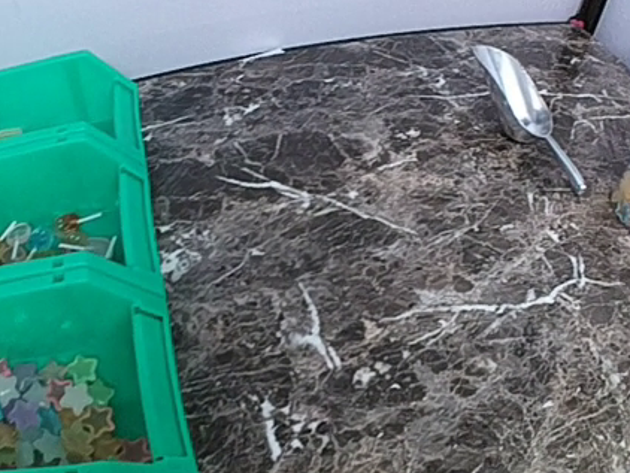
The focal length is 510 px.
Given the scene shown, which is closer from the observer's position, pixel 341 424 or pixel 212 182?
pixel 341 424

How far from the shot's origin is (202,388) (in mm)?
312

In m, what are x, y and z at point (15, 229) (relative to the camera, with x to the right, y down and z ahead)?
(-0.237, -0.007, 0.360)

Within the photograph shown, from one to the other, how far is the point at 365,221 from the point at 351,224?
12 millimetres

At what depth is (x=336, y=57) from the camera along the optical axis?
0.561 metres

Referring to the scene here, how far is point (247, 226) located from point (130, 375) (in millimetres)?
148

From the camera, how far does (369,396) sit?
12.62 inches

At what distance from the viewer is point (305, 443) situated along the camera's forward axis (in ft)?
0.972

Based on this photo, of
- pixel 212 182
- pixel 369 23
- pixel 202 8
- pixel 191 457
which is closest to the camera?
pixel 191 457

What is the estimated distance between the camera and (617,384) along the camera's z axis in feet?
1.113

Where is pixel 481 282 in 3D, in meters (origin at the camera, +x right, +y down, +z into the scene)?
(0.130, 0.035, 0.386)

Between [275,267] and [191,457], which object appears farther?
[275,267]

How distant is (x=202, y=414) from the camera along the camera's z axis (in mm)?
301

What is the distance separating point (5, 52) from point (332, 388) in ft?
1.470

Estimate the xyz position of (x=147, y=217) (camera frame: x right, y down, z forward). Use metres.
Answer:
(-0.118, -0.014, 0.348)

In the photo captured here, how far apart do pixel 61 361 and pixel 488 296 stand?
0.313 meters

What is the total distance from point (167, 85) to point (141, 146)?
0.457ft

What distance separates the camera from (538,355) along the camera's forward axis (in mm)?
350

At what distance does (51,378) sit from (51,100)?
0.264 metres

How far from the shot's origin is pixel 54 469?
19.7 cm

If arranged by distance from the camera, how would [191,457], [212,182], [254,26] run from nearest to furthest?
[191,457], [212,182], [254,26]

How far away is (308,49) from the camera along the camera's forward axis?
0.567 m

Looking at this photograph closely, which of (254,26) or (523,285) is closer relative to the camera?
(523,285)
